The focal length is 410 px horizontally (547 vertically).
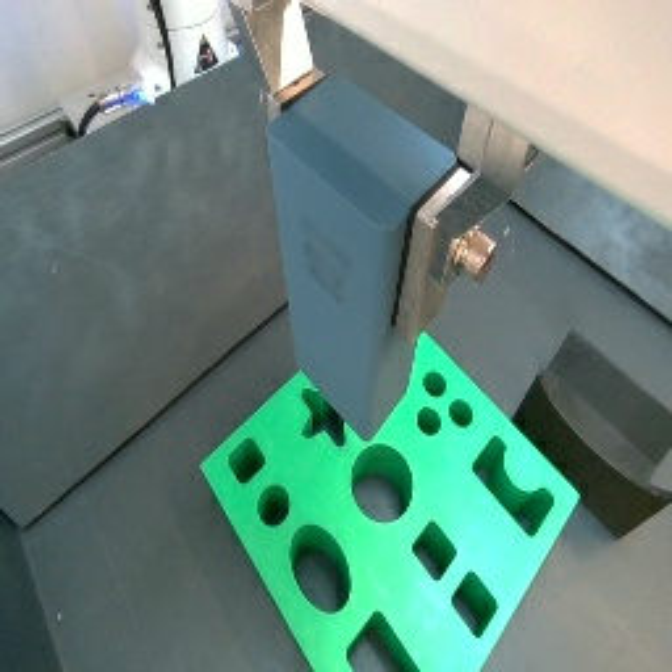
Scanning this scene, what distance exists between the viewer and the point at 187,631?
0.338 m

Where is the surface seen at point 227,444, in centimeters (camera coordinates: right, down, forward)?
(-8.9, 7.0, 36.3)

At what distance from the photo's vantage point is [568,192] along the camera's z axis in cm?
58.6

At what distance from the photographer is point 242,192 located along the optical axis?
450mm

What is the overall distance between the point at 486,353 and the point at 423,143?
38.5cm

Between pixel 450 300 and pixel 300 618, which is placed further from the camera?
pixel 450 300

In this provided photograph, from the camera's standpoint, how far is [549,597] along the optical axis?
13.85 inches

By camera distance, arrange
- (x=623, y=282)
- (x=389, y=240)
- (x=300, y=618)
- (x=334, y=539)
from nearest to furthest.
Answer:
(x=389, y=240), (x=300, y=618), (x=334, y=539), (x=623, y=282)

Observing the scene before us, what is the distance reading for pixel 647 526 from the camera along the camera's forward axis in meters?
0.381

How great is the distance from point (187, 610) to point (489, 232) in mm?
496

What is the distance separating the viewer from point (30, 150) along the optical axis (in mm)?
658

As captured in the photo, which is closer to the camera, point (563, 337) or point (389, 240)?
point (389, 240)

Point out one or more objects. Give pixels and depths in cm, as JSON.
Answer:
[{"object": "green board", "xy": [397, 539], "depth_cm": 32.6}]

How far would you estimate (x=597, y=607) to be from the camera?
349 mm

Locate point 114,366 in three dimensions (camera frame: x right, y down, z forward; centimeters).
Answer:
(-20.7, 2.0, 39.6)

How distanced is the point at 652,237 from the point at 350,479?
1.611 ft

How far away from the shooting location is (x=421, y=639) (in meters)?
0.294

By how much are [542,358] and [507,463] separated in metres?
0.156
